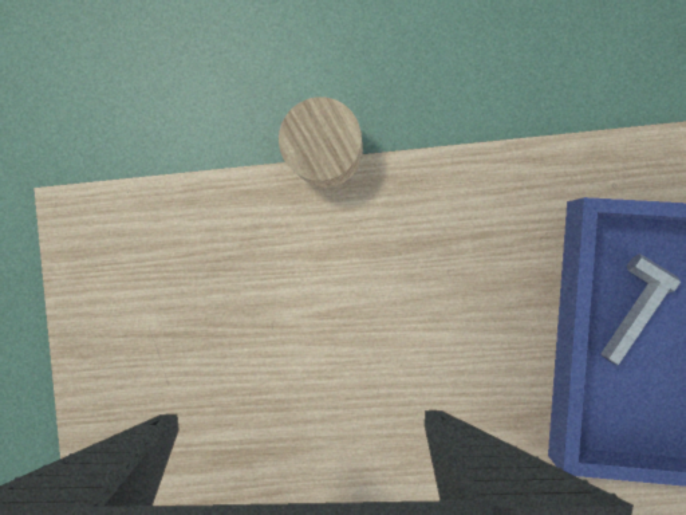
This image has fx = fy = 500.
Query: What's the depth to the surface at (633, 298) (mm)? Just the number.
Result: 231
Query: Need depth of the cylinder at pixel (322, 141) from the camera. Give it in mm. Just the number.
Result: 217
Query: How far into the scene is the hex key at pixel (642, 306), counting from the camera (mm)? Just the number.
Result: 224
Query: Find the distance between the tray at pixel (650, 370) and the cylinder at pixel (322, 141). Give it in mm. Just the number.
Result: 184
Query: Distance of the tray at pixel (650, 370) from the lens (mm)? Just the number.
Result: 232
